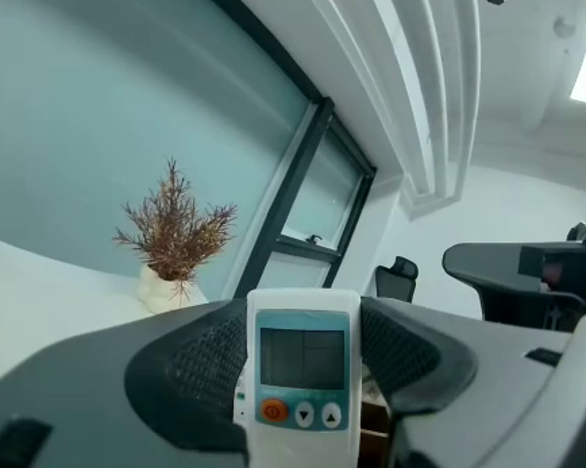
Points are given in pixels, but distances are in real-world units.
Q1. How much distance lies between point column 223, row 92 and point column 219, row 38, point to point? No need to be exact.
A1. approx 24 centimeters

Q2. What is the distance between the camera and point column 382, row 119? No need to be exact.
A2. The camera is 104 centimeters from point column 382, row 119.

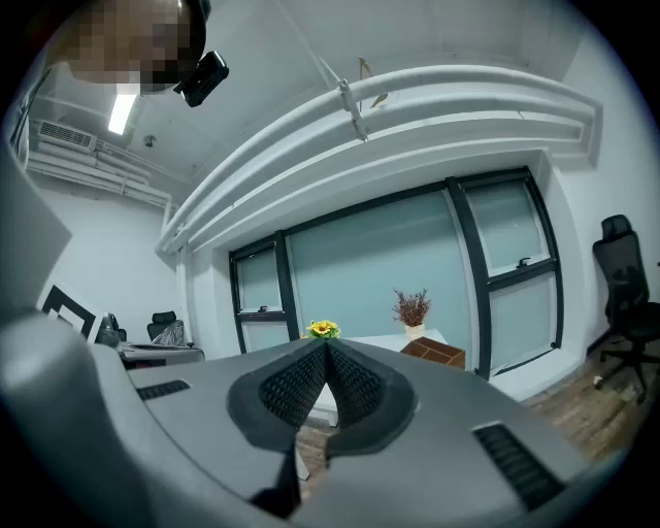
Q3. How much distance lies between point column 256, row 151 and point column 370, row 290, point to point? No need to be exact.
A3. approx 132 centimeters

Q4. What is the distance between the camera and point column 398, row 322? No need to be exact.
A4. The camera is 117 centimeters from point column 398, row 322.

